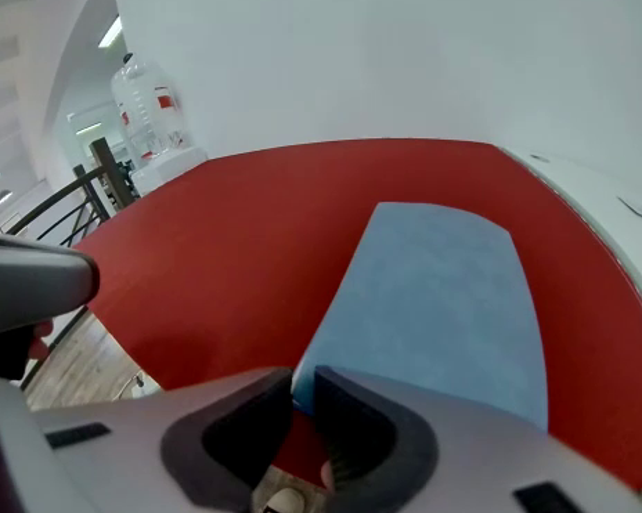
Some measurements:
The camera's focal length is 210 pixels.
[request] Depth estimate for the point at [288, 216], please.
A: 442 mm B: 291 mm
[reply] B
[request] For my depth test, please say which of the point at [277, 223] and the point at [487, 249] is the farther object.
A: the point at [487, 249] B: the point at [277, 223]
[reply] B
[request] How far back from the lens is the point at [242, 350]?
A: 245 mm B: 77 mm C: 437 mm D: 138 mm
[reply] D
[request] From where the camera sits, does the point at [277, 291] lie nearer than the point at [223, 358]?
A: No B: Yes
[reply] A
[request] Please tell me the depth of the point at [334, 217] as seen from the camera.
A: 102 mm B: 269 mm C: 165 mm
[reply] B
